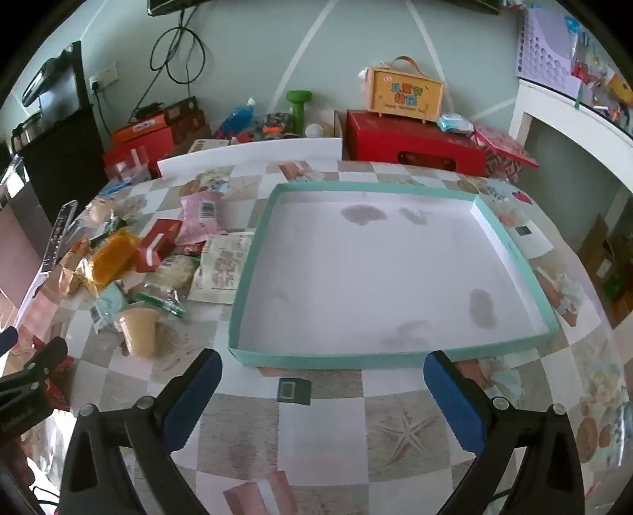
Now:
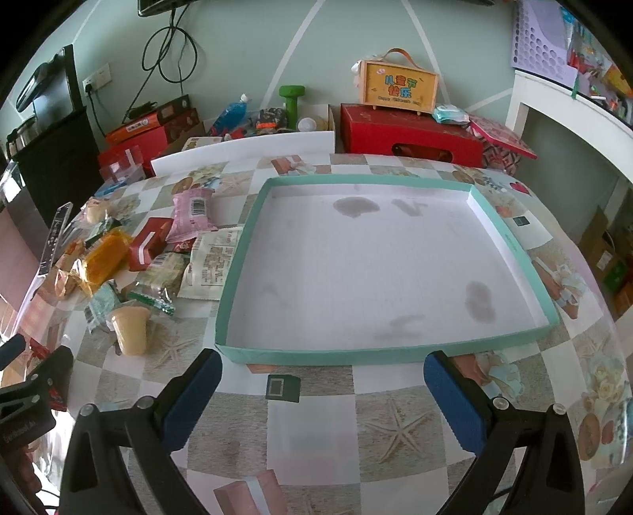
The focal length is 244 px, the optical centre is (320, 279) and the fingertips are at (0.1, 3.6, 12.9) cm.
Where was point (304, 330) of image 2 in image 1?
[313, 335]
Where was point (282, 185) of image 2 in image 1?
[290, 191]
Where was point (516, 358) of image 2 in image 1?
[517, 364]
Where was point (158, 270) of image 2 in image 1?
[168, 272]
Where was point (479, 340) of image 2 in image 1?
[482, 346]
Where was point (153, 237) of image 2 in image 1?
[161, 238]
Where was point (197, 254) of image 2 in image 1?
[208, 257]
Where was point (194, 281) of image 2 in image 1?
[205, 285]
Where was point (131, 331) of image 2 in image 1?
[139, 332]
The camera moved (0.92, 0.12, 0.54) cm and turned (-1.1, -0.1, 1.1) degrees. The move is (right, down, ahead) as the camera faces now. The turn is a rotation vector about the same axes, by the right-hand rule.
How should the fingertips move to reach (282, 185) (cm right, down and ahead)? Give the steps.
Same point in image 1: (290, 191)
Lens distortion: small
Corrected for the turn = (290, 191) rotated by (1.1, 0.1, -1.1) degrees = (288, 186)
Parallax in x = 288 - 282 = 6 px, too small to triangulate
Estimated depth ≈ 30.2 cm
Right of the camera ≈ -5.1 cm
Down from the camera ≈ -12.4 cm
From the fingertips = (right, down, depth) - fingertips = (-5.1, -12.4, 30.2) - (0.1, 3.6, 12.9) = (-5.2, -16.0, 17.3) cm
Between the fingers? no
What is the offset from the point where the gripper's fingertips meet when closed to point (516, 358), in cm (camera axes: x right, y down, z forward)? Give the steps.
Same point in image 1: (517, 364)
Lens distortion: too large to triangulate
Estimated depth ≈ 15.6 cm
Right of the camera ≈ 17.4 cm
Down from the camera ≈ 7.0 cm
From the fingertips = (right, down, depth) - fingertips = (17.4, 7.0, 15.6) - (0.1, 3.6, 12.9) = (17.3, 3.4, 2.7) cm
Between the fingers? no
